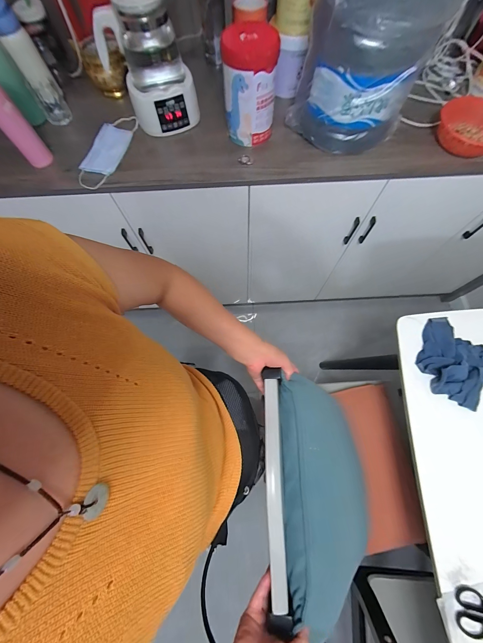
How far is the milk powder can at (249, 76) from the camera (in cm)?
63.4
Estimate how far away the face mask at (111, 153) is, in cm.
69.9
